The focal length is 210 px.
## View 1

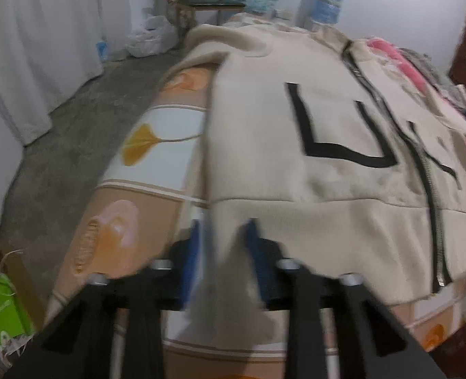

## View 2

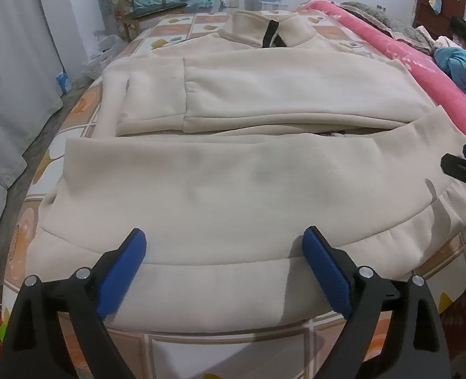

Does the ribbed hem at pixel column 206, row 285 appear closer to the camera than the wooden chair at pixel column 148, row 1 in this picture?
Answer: Yes
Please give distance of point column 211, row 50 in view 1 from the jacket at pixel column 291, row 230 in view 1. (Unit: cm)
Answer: 27.9
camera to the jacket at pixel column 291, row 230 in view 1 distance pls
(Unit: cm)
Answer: 12.7
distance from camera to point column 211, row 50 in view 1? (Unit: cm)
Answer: 26.5
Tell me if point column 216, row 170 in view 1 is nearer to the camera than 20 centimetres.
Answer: Yes
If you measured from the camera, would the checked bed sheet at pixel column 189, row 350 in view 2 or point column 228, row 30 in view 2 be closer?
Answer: checked bed sheet at pixel column 189, row 350 in view 2
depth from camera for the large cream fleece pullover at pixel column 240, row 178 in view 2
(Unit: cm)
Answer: 14.8
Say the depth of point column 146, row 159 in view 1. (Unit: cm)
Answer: 14.8
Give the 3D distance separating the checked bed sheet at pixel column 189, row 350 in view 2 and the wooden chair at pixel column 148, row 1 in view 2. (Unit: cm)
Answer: 217.9
